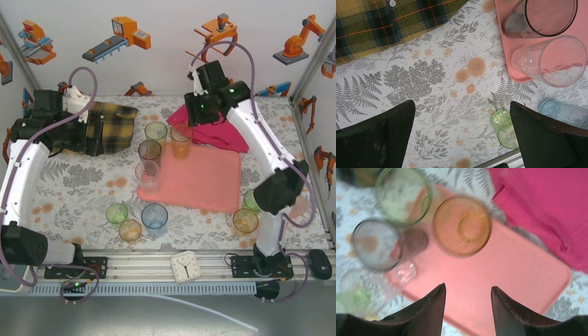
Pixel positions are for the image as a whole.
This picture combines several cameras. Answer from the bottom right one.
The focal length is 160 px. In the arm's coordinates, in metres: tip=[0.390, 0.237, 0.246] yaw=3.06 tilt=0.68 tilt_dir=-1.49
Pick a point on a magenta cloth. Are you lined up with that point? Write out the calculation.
Magenta cloth: at (544, 210)
Going straight down, the gripper lands at: (482, 256)
Gap right in the image ≈ 0.118 m
Gap up in the image ≈ 0.094 m
Image right, in the arm's axes = (cos(yaw), sin(yaw)) = (cos(3.06), sin(3.06)) = (-0.997, 0.082)
Image up, in the arm's axes = (-sin(yaw), cos(yaw)) = (-0.082, -0.997)
Move = gap right · image right + gap up · image up = 0.118 · (-0.997, 0.082) + 0.094 · (-0.082, -0.997) = (-0.125, -0.084) m
Target = tip + move = (0.390, 0.237) + (-0.125, -0.084) = (0.265, 0.153) m
Length of the move = √((-0.125)² + (-0.084)²) = 0.151 m
Lined up (within 0.02 m)? 0.151 ≥ 0.02, so no
